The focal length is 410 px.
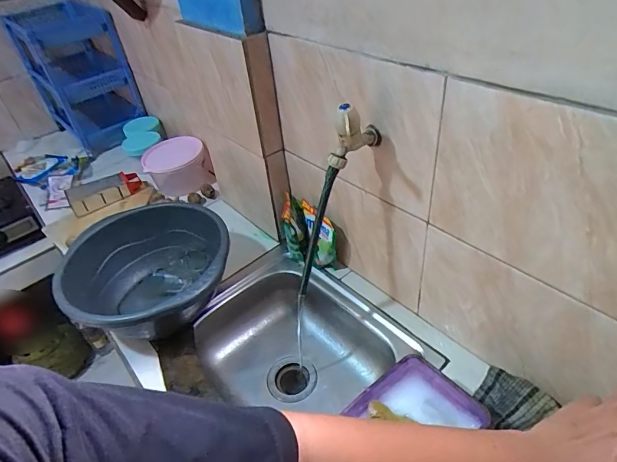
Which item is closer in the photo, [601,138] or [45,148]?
[601,138]

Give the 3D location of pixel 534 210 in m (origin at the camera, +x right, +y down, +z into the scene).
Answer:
(0.294, -0.027, 0.535)

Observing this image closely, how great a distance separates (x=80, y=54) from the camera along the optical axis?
61.29 inches

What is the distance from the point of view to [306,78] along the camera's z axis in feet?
2.529

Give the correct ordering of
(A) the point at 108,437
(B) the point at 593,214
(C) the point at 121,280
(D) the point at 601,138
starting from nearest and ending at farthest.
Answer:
(A) the point at 108,437 → (D) the point at 601,138 → (B) the point at 593,214 → (C) the point at 121,280

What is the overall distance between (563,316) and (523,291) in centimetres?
5.9

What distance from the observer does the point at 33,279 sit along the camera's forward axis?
1.416m

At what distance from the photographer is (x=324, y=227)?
35.16 inches

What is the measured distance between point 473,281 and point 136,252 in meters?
0.802

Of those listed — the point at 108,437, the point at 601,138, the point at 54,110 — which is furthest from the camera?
the point at 54,110

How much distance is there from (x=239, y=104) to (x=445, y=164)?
1.752 feet

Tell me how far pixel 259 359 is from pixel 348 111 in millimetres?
610

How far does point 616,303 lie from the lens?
1.687ft

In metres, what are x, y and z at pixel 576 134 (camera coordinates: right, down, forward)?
(0.293, -0.106, 0.450)

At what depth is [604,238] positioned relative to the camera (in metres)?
0.487

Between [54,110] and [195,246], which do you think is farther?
[54,110]

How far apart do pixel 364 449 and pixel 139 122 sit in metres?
1.511

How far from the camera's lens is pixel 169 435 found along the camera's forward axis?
0.913 feet

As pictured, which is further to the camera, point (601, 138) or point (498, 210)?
point (498, 210)

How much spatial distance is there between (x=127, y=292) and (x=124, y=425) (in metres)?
0.822

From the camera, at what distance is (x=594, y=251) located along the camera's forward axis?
505mm

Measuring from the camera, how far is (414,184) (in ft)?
2.260

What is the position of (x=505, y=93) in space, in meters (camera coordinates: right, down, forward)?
(0.237, -0.166, 0.494)
